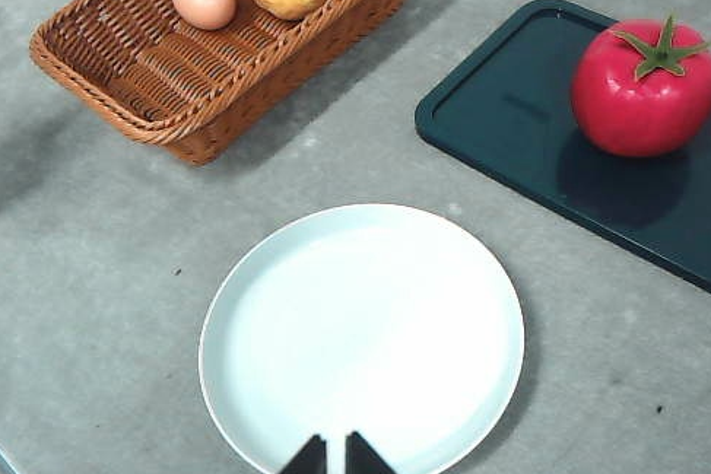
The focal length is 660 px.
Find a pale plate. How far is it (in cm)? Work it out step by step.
Location: (371, 320)
Edges: (201, 370), (521, 324)
Apparent size = sqrt((521 - 201)^2 + (370 - 324)^2) = 323 px
Real size: about 18.3 cm
Depth = focal length * real size / apparent size = 660 * 18.3 / 323 = 37.4 cm
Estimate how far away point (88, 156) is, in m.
0.521
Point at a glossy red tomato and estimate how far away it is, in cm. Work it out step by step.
Location: (647, 80)
Edges: (583, 57), (706, 118)
Apparent size = sqrt((706 - 583)^2 + (118 - 57)^2) = 137 px
Real size: about 7.7 cm
Depth = focal length * real size / apparent size = 660 * 7.7 / 137 = 37.1 cm
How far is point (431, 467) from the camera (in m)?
0.334
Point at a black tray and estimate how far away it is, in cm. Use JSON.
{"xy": [702, 210], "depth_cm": 38.8}
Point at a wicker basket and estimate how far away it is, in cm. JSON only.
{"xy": [183, 88], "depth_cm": 52.8}
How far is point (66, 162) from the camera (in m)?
0.521
